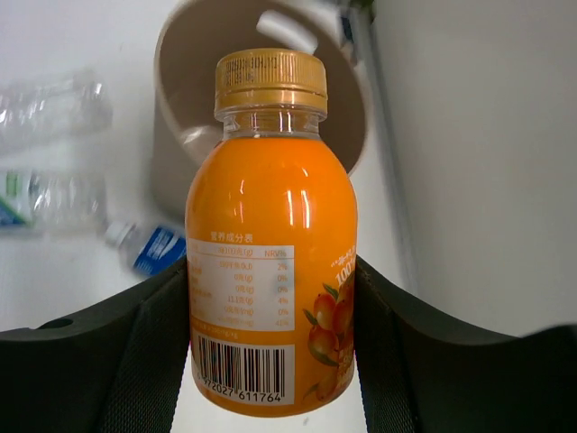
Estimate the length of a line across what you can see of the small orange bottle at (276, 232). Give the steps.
Actual size ≈ 5.6 cm
Edges: (187, 232), (356, 232)
Apparent size = 356 - 187 = 169 px
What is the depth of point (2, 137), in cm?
41.8
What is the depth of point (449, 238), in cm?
58.0
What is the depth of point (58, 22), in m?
0.47
